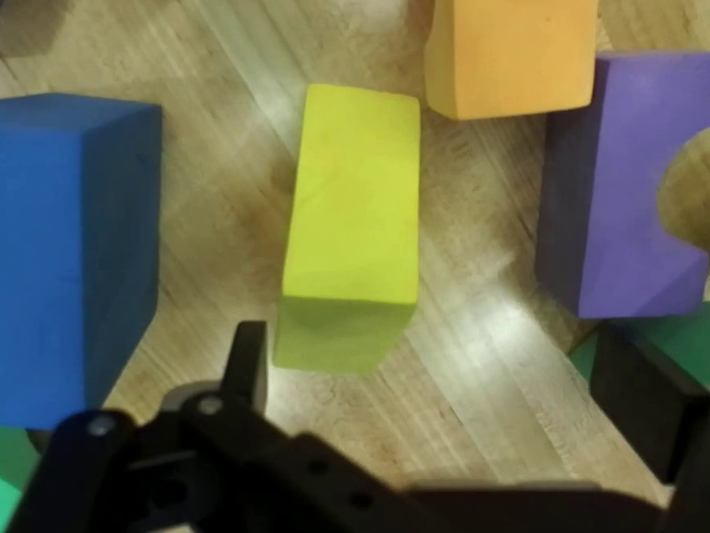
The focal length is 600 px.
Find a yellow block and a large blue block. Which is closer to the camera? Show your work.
Yellow block: pixel (356, 211), depth ≈ 17.4 cm
Large blue block: pixel (10, 259), depth ≈ 13.4 cm
Comparison: 13.4 < 17.4
Answer: large blue block
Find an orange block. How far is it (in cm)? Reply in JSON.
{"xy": [516, 56], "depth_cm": 15.7}
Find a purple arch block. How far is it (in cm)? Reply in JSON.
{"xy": [645, 171], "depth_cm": 16.8}
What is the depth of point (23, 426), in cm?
14.8
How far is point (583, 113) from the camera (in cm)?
17.2
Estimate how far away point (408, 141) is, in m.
0.187
